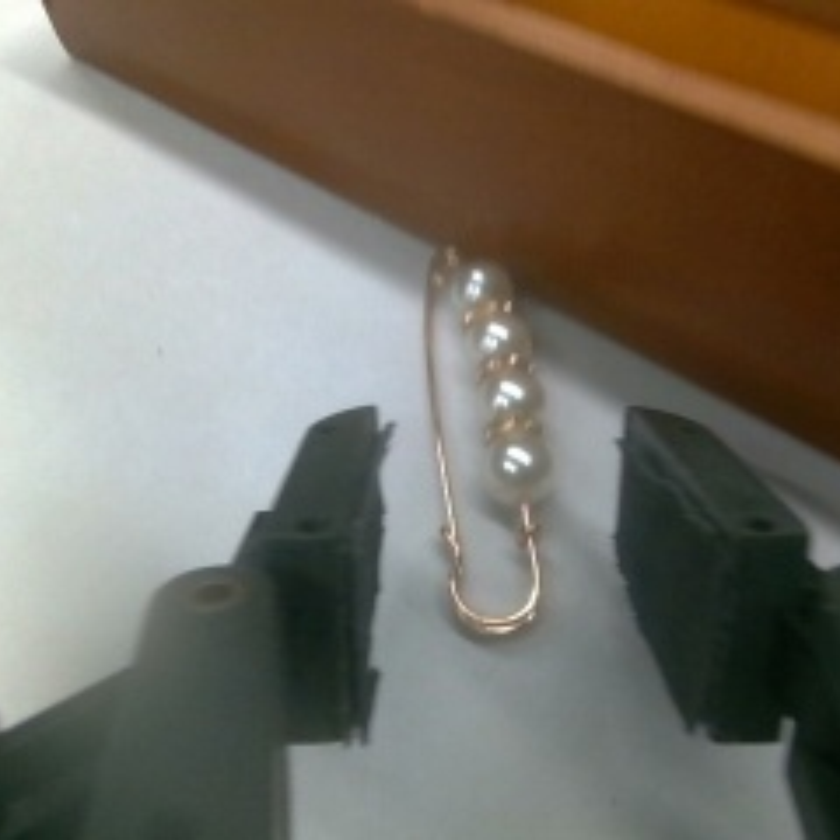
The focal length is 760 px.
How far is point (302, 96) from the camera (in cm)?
15.0
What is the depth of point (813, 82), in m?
0.179
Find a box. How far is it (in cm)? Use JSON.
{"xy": [834, 190], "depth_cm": 9.3}
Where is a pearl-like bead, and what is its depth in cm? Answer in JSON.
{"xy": [519, 470], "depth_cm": 12.3}
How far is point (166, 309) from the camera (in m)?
0.151
